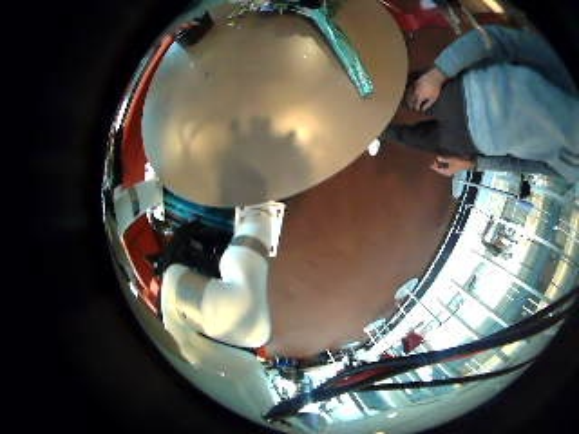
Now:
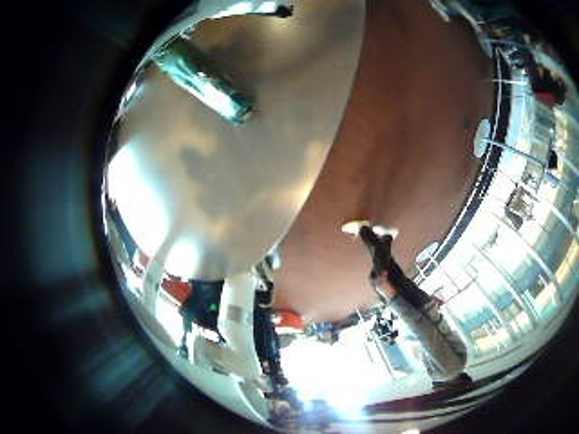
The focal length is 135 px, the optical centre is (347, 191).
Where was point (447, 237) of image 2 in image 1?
[426, 274]
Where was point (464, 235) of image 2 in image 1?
[443, 271]
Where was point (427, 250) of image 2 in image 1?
[407, 286]
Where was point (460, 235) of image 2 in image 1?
[439, 271]
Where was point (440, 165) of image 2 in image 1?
[422, 199]
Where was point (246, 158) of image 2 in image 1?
[357, 112]
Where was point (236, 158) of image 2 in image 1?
[352, 109]
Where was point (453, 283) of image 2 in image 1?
[434, 316]
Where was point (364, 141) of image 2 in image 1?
[365, 166]
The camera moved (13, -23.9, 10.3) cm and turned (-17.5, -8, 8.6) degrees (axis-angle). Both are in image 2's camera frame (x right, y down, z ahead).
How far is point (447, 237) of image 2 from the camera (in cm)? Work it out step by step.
In image 1: (426, 274)
Lens distortion: too large to triangulate
Depth by eye ≈ 225.6 cm
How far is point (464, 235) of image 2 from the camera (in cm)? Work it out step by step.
In image 1: (443, 271)
Lens distortion: too large to triangulate
Depth by eye ≈ 200.0 cm
